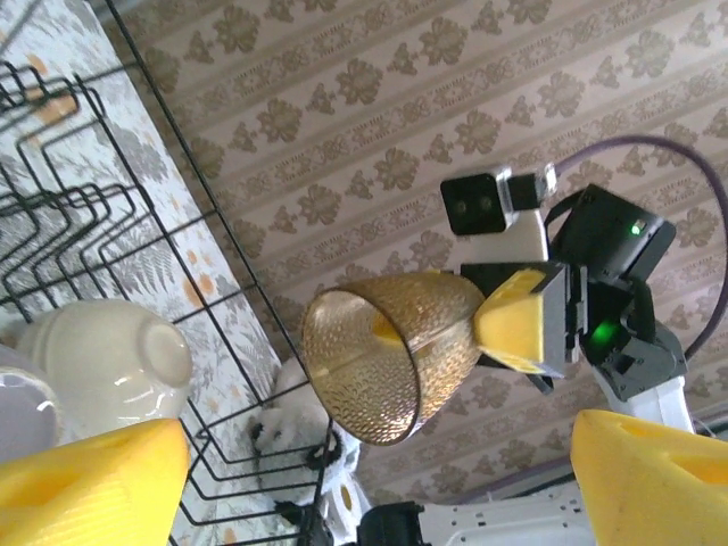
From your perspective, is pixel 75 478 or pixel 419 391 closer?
pixel 75 478

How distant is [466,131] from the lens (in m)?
0.68

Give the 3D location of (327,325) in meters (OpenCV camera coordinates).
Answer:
(-0.020, 0.025, 0.215)

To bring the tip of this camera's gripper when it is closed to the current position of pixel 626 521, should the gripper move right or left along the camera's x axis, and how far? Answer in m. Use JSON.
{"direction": "right", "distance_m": 0.042}

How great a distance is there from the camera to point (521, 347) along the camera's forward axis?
20.9 cm

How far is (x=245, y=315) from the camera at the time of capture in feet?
2.15

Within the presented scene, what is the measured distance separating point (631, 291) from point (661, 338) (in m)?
0.05

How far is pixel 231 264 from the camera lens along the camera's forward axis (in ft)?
2.37

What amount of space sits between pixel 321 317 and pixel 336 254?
1.707 ft

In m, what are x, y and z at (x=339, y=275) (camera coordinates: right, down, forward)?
(-0.047, 0.004, 0.736)

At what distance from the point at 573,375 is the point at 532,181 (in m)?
0.63

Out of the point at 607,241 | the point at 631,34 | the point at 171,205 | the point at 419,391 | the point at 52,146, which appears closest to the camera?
the point at 419,391

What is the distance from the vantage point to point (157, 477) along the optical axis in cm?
8.2

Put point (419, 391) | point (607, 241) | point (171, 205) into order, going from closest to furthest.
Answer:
point (419, 391), point (607, 241), point (171, 205)

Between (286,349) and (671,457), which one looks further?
(286,349)

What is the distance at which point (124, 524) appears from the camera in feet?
0.24

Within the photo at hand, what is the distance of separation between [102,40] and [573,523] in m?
0.81

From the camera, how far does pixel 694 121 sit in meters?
0.67

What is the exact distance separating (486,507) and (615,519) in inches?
18.45

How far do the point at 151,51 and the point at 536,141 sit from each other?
598 mm

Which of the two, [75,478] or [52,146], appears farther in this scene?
[52,146]

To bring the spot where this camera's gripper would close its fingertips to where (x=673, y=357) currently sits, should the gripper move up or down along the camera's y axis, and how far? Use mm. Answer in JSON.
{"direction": "down", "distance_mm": 31}

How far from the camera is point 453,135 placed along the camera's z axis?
679 mm

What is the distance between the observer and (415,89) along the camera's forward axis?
66.3 cm

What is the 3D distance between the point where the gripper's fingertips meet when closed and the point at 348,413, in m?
0.12

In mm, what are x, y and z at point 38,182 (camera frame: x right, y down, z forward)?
(-272, -75, 361)

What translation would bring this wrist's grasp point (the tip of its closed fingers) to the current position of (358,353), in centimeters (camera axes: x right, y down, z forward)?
(-0.6, 0.6, 13.0)
